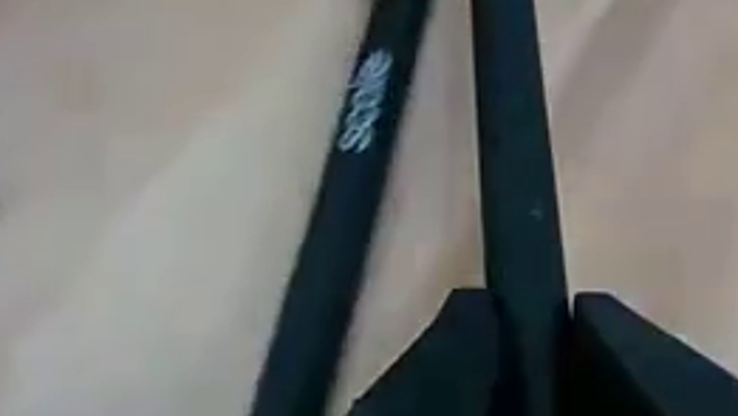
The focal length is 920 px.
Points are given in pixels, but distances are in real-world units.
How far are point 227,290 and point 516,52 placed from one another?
5.5cm

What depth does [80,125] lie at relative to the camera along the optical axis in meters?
0.145

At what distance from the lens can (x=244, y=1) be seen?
161mm

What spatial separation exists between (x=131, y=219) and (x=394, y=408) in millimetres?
76

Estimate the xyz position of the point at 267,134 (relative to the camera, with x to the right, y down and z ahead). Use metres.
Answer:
(-0.016, -0.012, 0.147)

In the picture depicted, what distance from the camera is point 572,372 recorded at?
3.18 inches

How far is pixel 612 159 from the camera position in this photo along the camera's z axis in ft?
0.484

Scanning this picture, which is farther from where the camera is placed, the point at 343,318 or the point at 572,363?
the point at 343,318

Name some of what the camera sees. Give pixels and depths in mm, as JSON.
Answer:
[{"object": "slim black pen", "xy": [499, 140], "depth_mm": 125}]

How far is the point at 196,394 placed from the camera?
0.124 meters

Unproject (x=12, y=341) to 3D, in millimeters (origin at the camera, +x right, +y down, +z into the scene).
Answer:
(-48, 18, 127)

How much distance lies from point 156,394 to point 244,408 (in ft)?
0.039

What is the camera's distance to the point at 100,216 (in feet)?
0.450

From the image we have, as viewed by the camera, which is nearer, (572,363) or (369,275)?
(572,363)

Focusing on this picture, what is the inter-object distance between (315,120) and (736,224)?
6.9 centimetres

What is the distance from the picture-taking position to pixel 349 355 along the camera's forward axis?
0.418 ft

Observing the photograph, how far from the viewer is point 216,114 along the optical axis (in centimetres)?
14.8
